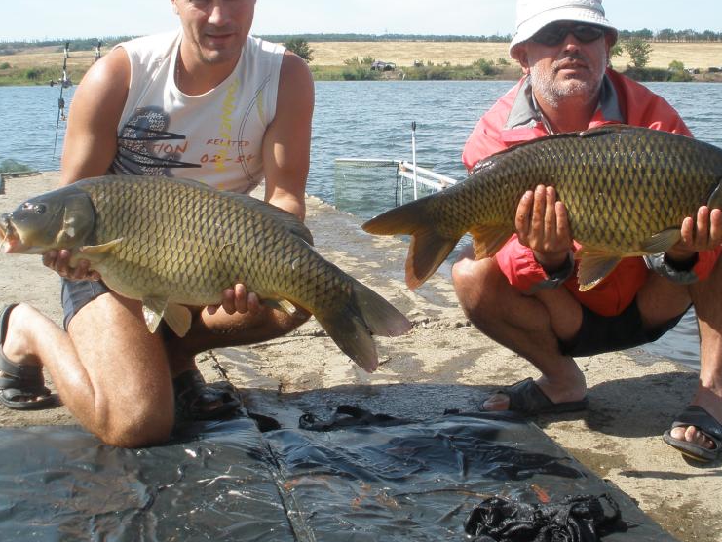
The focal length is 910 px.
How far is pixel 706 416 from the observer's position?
2937 millimetres

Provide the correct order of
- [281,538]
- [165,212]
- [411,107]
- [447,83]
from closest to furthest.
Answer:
1. [281,538]
2. [165,212]
3. [411,107]
4. [447,83]

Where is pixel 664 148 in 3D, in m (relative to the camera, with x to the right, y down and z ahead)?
(0.91, -0.37, 2.67)

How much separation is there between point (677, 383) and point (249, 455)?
183 cm

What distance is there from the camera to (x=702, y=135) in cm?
1948

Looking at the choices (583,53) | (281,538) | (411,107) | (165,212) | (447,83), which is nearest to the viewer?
(281,538)

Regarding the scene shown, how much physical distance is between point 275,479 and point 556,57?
5.66 feet

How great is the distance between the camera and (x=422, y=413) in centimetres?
325

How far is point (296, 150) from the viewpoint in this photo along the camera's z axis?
331 cm

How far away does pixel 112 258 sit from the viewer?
2.63 m

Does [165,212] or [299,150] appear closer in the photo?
[165,212]

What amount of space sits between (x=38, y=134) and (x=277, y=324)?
2419cm

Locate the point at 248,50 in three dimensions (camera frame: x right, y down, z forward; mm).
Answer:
(-414, -815, 3325)

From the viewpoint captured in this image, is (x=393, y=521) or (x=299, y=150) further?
(x=299, y=150)

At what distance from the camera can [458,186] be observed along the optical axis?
2.83 meters

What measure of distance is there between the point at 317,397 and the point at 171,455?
34.1 inches

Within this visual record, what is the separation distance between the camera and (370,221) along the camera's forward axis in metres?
2.76

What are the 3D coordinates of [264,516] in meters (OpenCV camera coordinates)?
(-0.23, 0.60, 2.25)

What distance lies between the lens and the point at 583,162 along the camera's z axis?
2704 millimetres

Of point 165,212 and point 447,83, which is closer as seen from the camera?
point 165,212

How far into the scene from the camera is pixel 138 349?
9.63ft

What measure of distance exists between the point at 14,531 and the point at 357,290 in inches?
41.5

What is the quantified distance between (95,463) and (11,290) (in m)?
2.73
